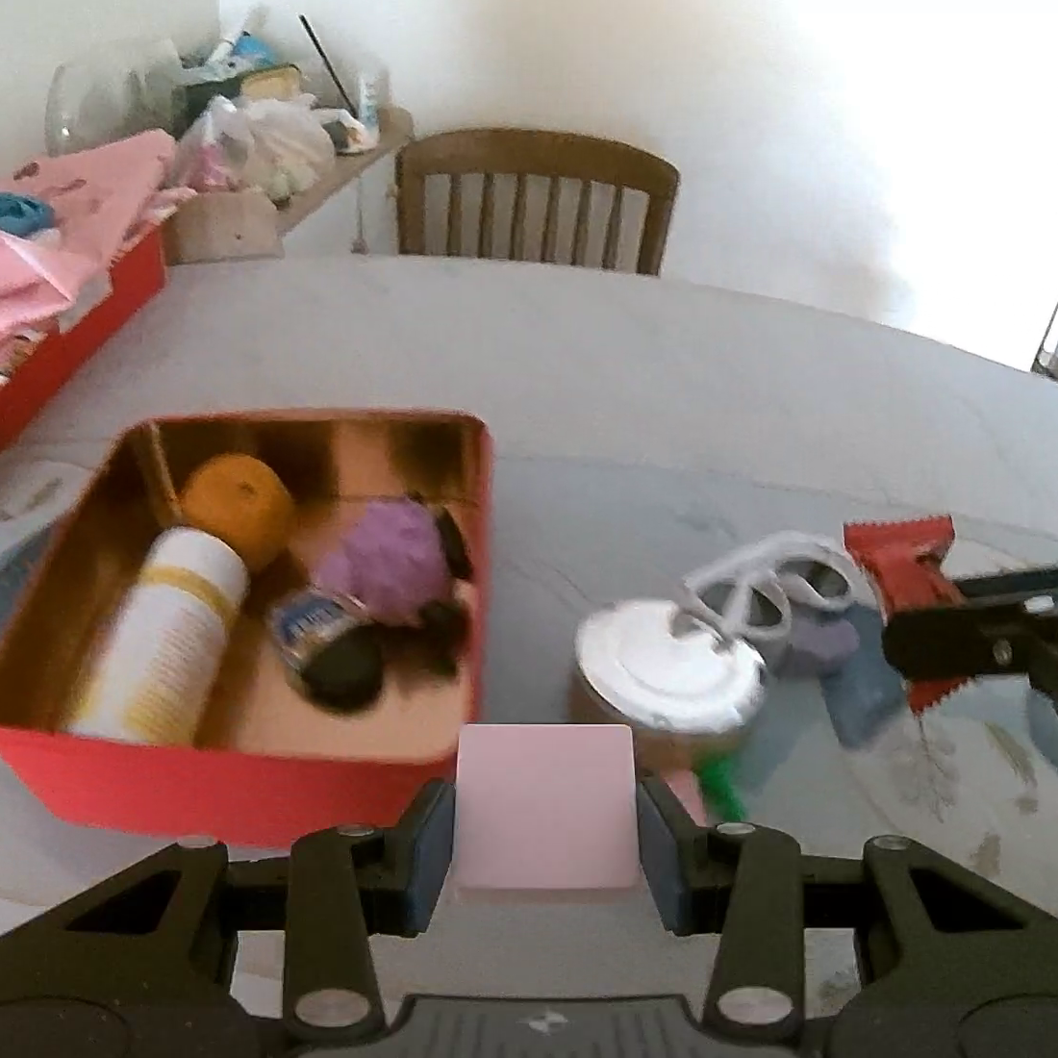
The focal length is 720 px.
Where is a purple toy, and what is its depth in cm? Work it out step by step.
Location: (385, 559)
Edge pixels: (360, 613), (431, 508)
Size in pixels = √((431 − 360)² + (613 − 508)²) = 127 px
Real size ≈ 5.0 cm
Depth = focal length × real size ÷ size in pixels = 720 × 5.0 ÷ 127 = 28.3 cm
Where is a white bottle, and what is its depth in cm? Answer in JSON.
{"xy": [163, 645], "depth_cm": 23.1}
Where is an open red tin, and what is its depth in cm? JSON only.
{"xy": [234, 786], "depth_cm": 20.3}
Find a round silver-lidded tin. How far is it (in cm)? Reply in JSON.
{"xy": [664, 671], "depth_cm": 26.7}
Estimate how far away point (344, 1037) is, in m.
0.053
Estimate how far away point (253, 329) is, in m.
0.493
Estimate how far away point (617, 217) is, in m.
1.035
